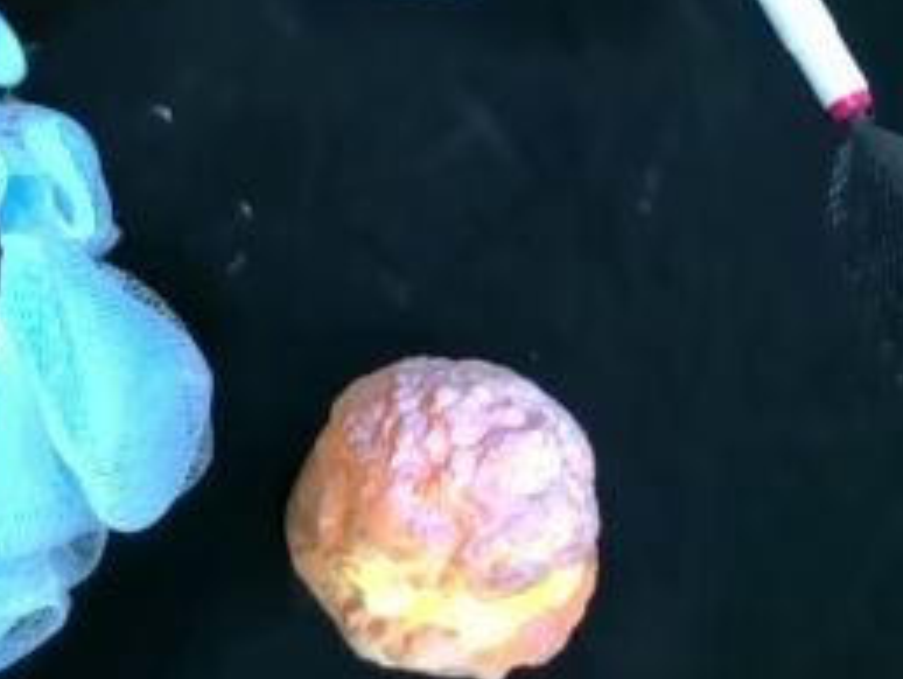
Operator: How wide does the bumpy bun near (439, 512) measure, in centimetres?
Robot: Approximately 7.4 centimetres
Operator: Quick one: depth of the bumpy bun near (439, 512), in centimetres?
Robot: Approximately 24.8 centimetres
